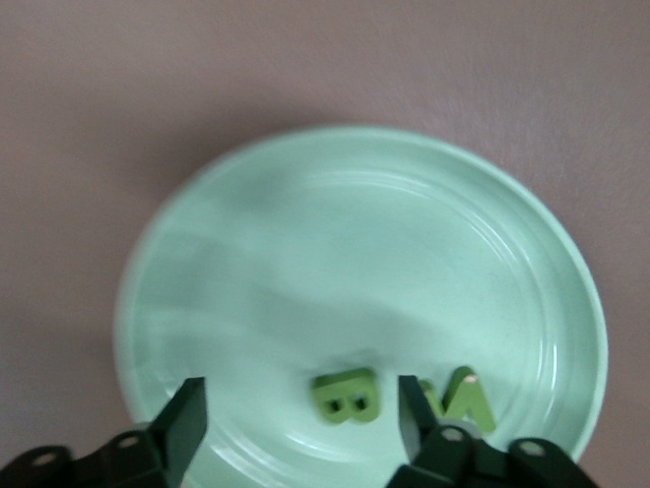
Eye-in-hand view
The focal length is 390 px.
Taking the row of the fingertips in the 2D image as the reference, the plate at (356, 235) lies above it.
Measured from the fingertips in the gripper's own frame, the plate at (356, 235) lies 2 centimeters right, 6 centimeters up and 1 centimeter forward.
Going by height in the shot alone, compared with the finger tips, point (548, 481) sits lower.
